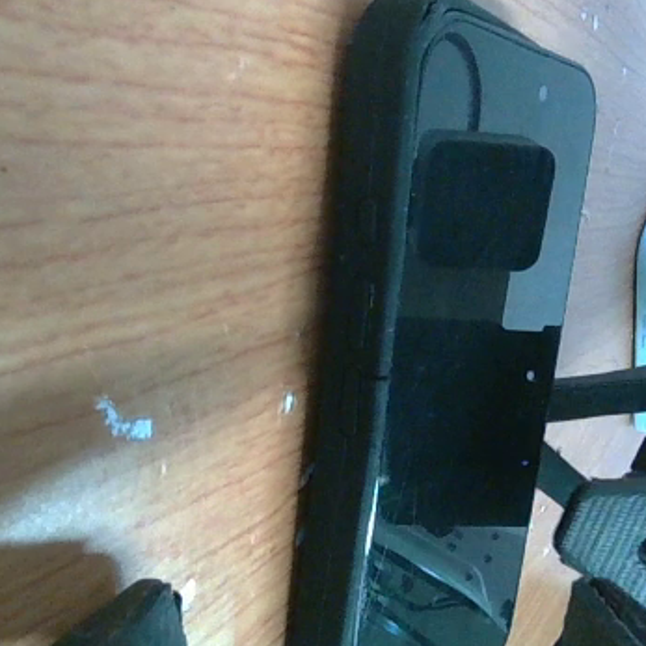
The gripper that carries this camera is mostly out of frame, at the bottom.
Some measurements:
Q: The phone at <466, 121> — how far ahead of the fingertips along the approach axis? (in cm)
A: Roughly 5.0 centimetres ahead of the tips.
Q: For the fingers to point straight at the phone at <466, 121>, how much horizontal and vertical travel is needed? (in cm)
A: Move the gripper 1.5 centimetres to the right and 5.7 centimetres up.
